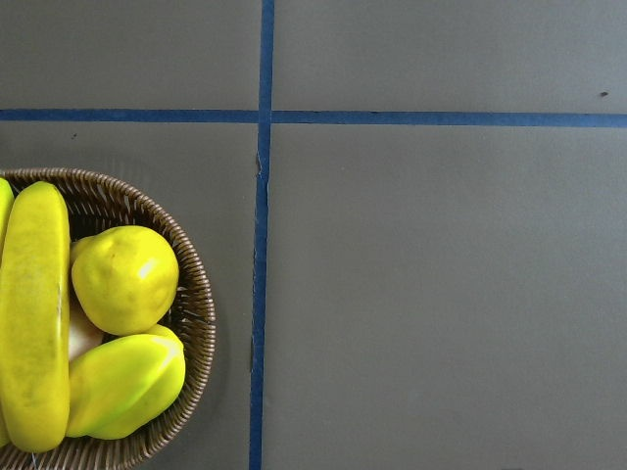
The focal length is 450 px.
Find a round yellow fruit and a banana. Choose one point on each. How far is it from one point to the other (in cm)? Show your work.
Round yellow fruit: at (124, 278), depth ≈ 28.6 cm
Banana: at (34, 312), depth ≈ 27.5 cm
Difference in the image plane ≈ 5.4 cm
Depth difference = 28.6 - 27.5 = 1.1 cm
Total distance = √(difference in the image plane² + depth difference²) = √(5.4² + 1.1²) = 5.5 cm
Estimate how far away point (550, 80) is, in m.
0.341
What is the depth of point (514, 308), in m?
0.348
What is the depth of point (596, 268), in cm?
34.2
